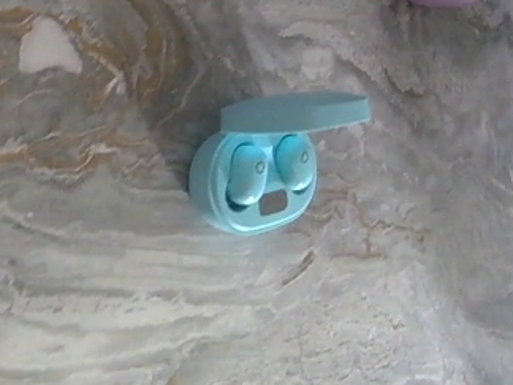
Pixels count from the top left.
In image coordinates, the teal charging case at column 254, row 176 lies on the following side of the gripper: right.
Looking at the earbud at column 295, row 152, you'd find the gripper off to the left in this shot.
